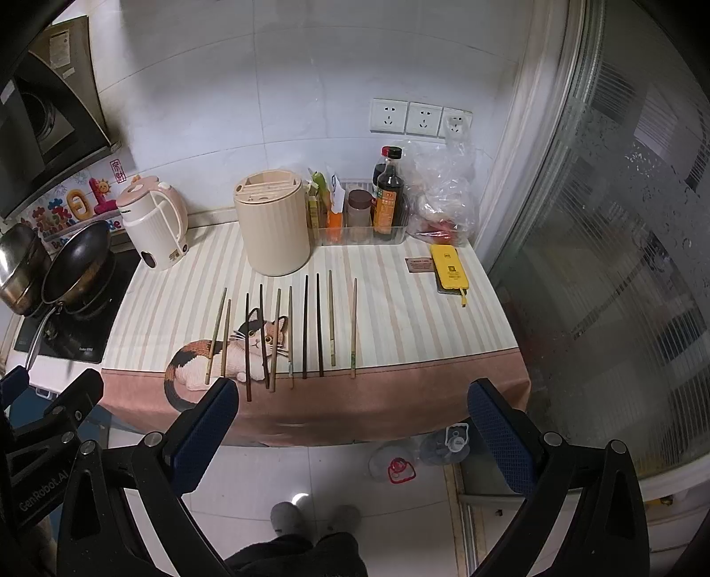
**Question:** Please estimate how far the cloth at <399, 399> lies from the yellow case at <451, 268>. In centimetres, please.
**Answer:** It's about 33.6 cm.

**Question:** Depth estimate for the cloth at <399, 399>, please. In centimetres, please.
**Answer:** The cloth at <399, 399> sits about 46.0 cm away.

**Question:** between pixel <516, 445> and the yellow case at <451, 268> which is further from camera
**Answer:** The yellow case at <451, 268> sits farther back.

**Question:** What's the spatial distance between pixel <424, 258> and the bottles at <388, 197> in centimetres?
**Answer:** roughly 18.2 cm

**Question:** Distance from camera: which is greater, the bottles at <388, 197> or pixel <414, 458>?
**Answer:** I think pixel <414, 458>.

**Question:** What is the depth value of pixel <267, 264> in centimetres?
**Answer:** I'd estimate 58.3 cm.

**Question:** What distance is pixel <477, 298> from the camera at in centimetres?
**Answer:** Close to 60.5 cm.

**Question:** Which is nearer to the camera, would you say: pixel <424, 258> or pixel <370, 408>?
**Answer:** It looks like pixel <370, 408> is nearer.

